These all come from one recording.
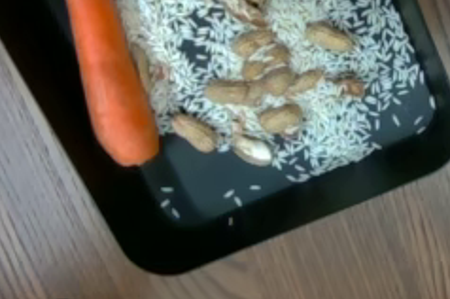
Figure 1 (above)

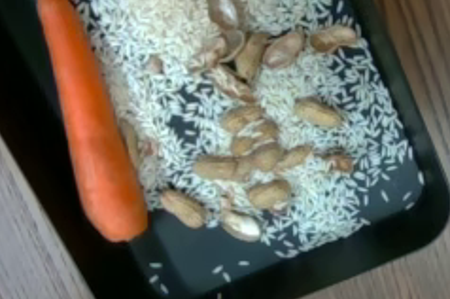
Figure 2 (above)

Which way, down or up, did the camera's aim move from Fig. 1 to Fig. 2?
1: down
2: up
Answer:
2
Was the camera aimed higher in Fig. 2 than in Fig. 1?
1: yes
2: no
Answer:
1
